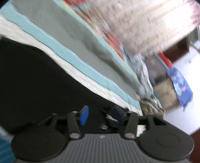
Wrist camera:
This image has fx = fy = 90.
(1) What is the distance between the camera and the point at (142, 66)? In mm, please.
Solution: Roughly 1145 millimetres.
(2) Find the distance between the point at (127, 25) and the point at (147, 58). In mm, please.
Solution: Roughly 601 millimetres.
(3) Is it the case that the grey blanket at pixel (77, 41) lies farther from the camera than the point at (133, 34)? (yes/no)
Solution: No.
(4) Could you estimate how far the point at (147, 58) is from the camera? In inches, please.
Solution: Roughly 50.6 inches.
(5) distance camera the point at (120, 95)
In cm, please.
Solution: Roughly 52.8 centimetres.
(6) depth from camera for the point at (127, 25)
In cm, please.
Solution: Roughly 99.7 centimetres.
